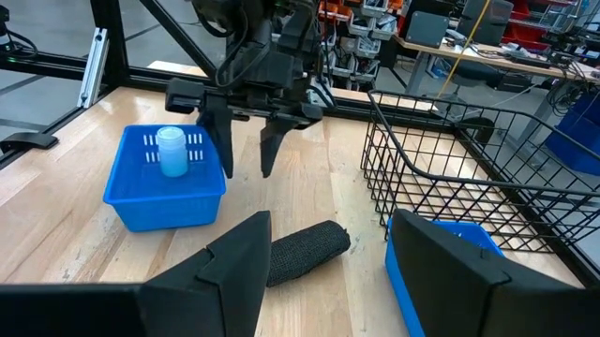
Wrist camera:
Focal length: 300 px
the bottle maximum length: 2.7 inches
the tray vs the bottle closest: The tray
